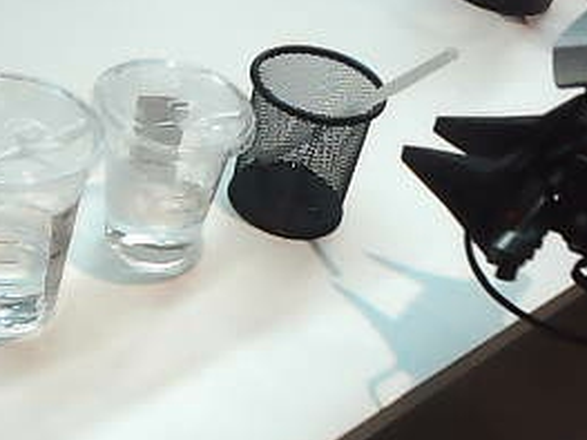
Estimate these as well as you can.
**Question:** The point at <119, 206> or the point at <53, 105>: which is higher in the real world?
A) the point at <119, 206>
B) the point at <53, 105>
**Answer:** B

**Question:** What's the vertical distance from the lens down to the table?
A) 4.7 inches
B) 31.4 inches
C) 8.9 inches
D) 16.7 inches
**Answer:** D

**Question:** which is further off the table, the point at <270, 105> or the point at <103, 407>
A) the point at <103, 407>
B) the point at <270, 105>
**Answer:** B

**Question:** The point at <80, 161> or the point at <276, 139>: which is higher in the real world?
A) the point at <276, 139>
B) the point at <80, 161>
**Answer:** B

